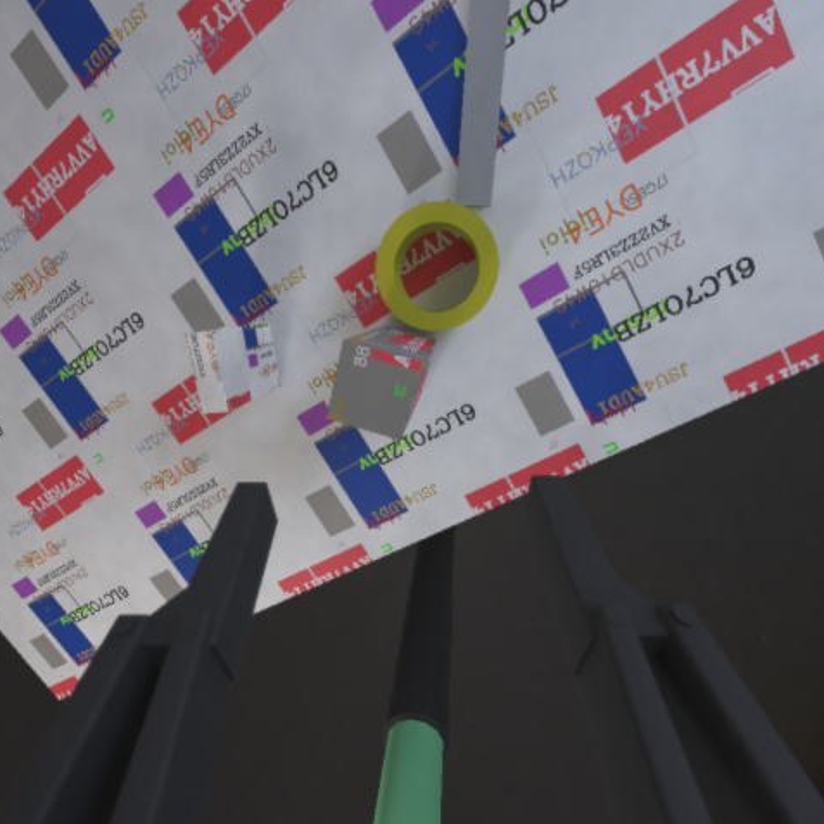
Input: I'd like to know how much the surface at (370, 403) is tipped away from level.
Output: 0 degrees
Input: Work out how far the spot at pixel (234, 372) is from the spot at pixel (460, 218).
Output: 9 inches
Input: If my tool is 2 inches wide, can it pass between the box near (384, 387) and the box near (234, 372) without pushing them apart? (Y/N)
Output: Y
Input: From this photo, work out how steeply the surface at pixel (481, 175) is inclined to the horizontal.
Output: 0 degrees
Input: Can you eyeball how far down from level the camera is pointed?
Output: 74 degrees
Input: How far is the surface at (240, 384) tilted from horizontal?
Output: 90 degrees
